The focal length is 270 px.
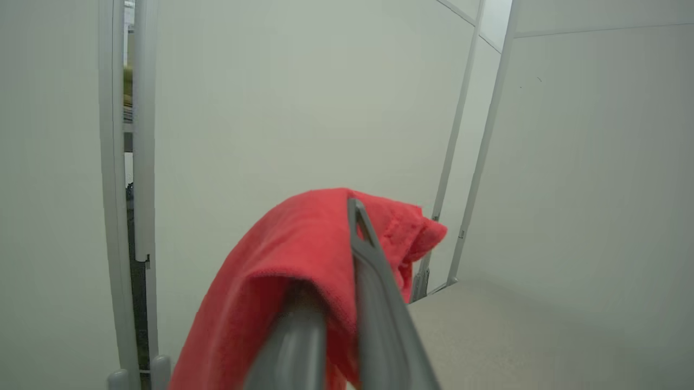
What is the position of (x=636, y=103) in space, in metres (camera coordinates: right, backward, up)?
(0.767, -0.648, 0.236)

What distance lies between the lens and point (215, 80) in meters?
0.50

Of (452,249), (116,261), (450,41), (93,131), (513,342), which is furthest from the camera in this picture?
(452,249)

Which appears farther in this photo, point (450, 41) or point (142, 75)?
point (450, 41)

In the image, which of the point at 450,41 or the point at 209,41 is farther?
the point at 450,41

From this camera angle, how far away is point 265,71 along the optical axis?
1.786 ft

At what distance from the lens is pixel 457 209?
106.2 cm

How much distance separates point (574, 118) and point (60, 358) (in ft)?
4.48

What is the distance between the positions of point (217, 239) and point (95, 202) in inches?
8.91

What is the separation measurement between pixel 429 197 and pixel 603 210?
0.52 m

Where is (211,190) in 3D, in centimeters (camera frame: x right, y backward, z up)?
(-28.1, -55.5, 0.5)

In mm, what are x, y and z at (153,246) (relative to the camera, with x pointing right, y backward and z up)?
(-380, -518, -106)

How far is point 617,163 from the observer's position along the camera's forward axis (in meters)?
0.68

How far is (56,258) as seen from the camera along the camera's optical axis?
426mm

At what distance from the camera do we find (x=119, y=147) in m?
0.45

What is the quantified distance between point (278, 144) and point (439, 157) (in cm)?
66.4

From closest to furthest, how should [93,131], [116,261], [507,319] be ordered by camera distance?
[93,131] → [116,261] → [507,319]

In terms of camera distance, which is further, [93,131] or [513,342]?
[513,342]

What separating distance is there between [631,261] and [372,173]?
739 millimetres

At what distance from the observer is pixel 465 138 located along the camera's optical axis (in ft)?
3.35

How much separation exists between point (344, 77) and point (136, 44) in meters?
0.42

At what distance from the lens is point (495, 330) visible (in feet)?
2.25

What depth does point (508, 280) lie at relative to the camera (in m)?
0.93
